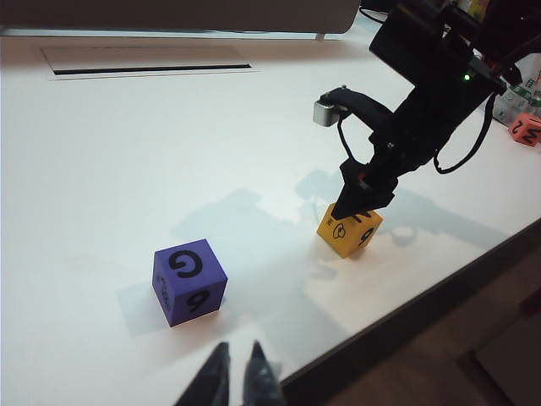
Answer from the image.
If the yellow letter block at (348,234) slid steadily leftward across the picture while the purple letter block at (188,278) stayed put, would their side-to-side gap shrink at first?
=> yes
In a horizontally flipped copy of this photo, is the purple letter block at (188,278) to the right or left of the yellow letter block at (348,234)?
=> right
